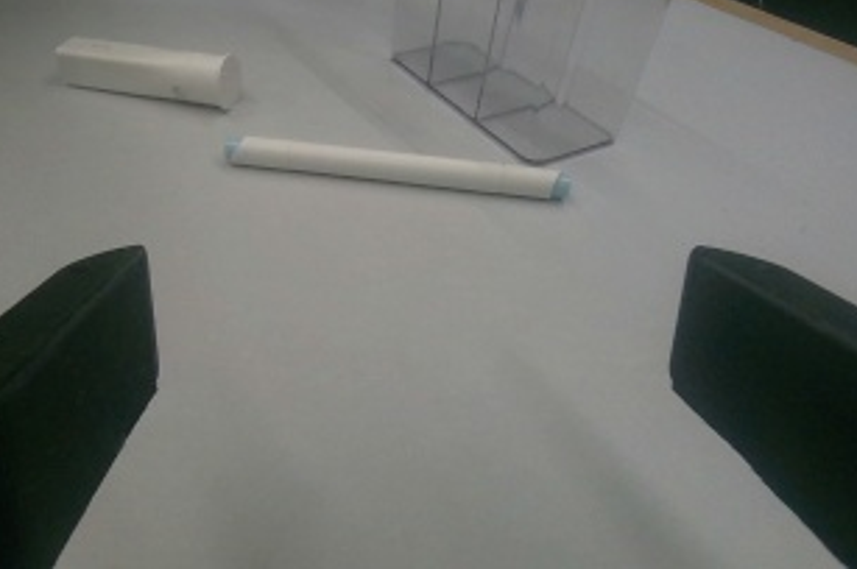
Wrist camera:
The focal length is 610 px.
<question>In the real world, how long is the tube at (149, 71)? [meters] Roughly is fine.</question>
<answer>About 0.09 meters.</answer>
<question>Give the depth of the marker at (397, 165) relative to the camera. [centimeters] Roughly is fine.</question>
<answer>About 25 centimeters.</answer>
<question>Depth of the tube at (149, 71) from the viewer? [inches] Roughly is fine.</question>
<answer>About 11 inches from the camera.</answer>
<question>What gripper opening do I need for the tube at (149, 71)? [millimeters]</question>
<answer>Approximately 24 millimeters.</answer>
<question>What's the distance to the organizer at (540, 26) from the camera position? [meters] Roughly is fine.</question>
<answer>Its depth is about 0.24 meters.</answer>
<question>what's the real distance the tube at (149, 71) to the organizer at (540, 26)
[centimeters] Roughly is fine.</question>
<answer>roughly 18 centimeters</answer>
